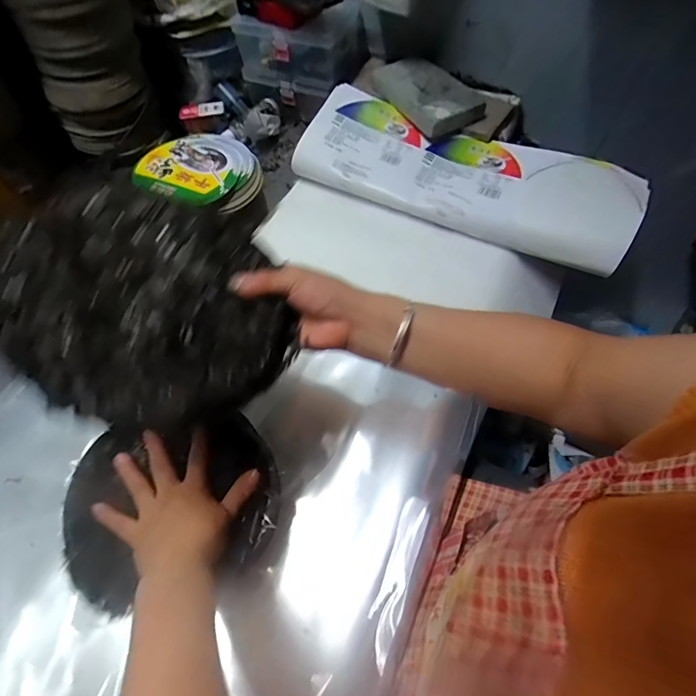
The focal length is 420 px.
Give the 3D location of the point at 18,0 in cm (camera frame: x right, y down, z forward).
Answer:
(-42.1, -44.4, 53.1)

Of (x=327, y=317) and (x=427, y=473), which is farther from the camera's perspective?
(x=427, y=473)

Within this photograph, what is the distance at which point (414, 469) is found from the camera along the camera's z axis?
60.1 cm

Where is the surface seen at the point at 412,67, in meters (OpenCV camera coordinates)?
(0.102, -0.443, 0.659)

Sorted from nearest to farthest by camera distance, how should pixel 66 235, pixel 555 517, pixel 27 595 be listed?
pixel 555 517 < pixel 66 235 < pixel 27 595

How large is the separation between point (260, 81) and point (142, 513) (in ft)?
2.286

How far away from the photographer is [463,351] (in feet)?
1.152

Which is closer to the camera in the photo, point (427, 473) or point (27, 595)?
point (27, 595)

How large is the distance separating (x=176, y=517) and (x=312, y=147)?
0.548m

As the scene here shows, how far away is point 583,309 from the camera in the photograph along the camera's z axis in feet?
3.104

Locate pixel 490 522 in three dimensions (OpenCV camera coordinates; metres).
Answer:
(0.156, 0.190, 0.455)

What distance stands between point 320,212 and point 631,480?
1.877 feet

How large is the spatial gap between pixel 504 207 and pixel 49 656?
722mm

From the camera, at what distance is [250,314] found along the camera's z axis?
1.100ft

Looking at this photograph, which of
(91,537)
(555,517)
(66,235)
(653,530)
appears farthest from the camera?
(91,537)

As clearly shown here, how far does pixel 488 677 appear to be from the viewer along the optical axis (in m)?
0.209

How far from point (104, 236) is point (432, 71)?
57.0 centimetres

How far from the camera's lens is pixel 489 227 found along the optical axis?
0.592 meters

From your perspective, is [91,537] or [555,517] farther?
[91,537]

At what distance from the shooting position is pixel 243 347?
0.320 m

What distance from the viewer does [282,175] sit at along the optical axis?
0.676 meters

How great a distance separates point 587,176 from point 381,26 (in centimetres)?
39.9

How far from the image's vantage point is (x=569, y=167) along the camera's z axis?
0.569 meters
